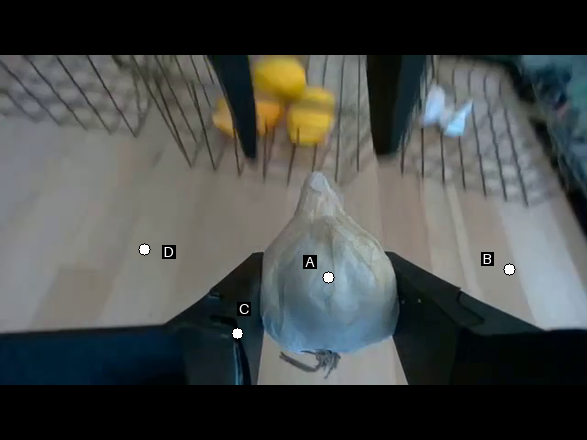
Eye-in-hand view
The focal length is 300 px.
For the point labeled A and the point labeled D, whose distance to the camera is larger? The point labeled D
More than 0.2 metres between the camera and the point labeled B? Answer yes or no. Yes
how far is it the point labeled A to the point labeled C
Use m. 0.026 metres
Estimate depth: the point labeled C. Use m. 0.066 metres
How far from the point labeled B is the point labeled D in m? 0.348 metres
